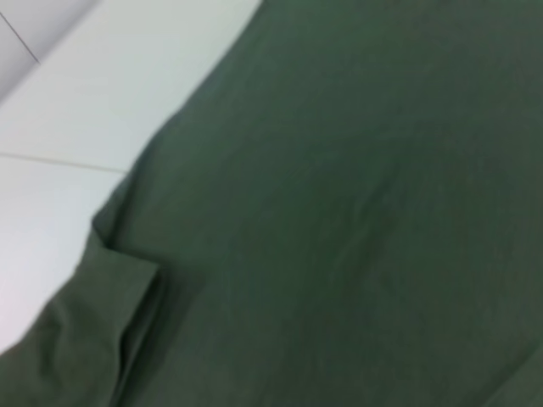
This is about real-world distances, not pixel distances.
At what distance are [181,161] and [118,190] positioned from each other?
0.230 ft

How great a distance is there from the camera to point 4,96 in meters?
0.77

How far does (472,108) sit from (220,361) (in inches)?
11.25

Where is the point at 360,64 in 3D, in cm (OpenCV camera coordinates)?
(8.4, -14.3, 52.4)

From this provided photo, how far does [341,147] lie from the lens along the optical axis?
455 mm

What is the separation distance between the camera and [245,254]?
41.4cm

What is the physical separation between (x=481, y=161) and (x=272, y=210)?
16.9 centimetres

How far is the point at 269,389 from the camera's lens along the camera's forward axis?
333 mm

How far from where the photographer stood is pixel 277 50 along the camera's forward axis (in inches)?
23.59

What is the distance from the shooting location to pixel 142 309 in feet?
1.34

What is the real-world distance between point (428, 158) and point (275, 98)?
0.629ft

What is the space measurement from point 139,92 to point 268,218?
0.31m

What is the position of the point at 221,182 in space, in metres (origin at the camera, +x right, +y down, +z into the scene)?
(-0.053, -0.021, 0.481)

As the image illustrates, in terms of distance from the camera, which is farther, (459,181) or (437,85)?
(437,85)

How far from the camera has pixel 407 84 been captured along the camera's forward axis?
1.567ft

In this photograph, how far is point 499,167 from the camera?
381 mm

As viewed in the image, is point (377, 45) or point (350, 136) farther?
point (377, 45)

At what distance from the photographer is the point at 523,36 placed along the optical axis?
1.531 ft

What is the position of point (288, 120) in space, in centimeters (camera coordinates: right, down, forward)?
(1.1, -8.3, 50.8)

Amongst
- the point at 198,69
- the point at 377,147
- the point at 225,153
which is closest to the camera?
the point at 377,147

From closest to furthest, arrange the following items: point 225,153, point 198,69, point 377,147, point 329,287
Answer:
point 329,287, point 377,147, point 225,153, point 198,69

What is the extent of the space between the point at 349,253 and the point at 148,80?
404mm

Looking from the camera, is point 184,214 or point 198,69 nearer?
point 184,214
